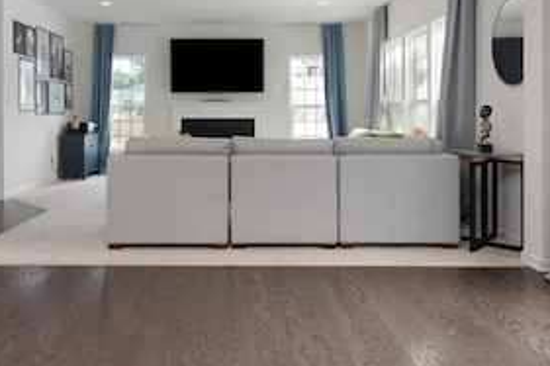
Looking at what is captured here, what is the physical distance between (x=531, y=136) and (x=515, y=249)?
95 cm

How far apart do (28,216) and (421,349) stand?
4253mm

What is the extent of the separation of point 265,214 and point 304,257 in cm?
45

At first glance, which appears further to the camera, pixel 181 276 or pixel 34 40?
pixel 34 40

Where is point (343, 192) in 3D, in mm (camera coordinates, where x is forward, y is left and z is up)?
(4186, -503, -54)

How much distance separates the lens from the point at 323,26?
357 inches

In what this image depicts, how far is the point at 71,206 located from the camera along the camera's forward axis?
19.2 feet

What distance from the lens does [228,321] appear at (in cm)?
271

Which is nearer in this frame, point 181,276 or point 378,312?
point 378,312

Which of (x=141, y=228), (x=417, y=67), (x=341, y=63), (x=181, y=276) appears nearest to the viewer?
(x=181, y=276)

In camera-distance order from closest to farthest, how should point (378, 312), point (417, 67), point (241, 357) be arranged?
point (241, 357) < point (378, 312) < point (417, 67)

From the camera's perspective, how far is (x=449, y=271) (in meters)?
3.73

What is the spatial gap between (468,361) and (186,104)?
737cm

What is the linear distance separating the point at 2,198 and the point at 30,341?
182 inches

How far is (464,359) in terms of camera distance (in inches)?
94.0

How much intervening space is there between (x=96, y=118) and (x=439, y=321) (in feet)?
24.3

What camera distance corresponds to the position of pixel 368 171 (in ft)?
13.7

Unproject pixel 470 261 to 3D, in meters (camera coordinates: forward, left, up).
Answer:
(3.98, -1.35, -0.52)

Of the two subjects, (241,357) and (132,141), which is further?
(132,141)

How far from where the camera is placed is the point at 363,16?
8.43 meters

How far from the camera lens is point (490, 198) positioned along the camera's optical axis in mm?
4683

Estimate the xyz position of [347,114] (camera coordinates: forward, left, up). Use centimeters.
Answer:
(923, -120, 120)

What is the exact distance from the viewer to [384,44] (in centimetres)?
768
